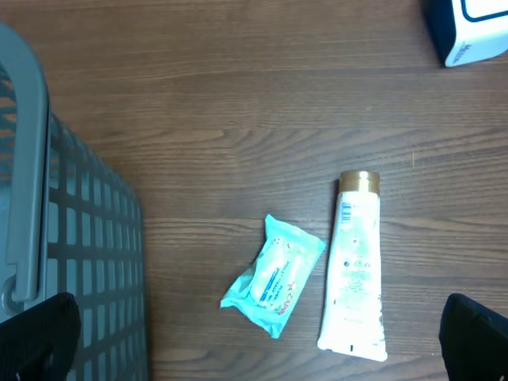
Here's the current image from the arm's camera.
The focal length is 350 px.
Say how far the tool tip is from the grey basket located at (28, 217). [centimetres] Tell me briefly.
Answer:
13.7 centimetres.
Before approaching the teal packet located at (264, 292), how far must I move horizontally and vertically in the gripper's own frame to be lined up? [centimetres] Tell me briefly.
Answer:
Go 1.1 centimetres right and 20.9 centimetres down.
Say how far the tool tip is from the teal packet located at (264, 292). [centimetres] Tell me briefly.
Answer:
31.5 centimetres.
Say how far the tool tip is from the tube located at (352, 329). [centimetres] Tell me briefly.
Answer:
33.2 centimetres.
